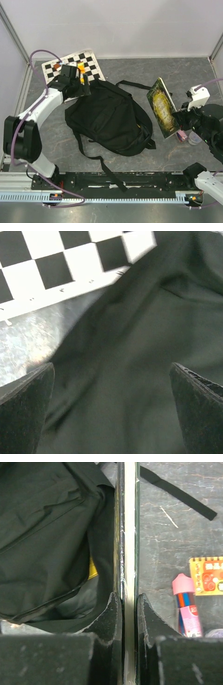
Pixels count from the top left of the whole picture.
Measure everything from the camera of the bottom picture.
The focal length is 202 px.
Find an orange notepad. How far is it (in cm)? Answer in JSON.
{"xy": [216, 575], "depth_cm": 41.7}
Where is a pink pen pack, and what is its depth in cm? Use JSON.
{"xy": [186, 606], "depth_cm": 37.2}
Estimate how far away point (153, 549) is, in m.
0.451
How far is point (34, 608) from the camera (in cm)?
31.9
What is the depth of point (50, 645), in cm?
3.3
